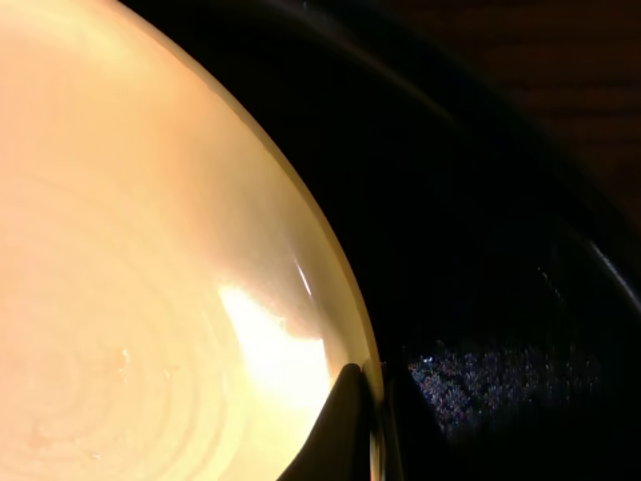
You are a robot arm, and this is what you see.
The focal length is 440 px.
Determine the axial distance between the fingertips and the tray at (514, 241).

The axial distance from the jaws to the tray at (514, 241) is 1.5 cm.

Tell me the up/down offset of the tray at (514, 241) relative to the end effector's line of sight in the wrist image.

In the gripper frame, the vertical correction needed to align with the tray at (514, 241) is 3.1 cm up.

Determine if the tray at (514, 241) is positioned left of the end effector.

no

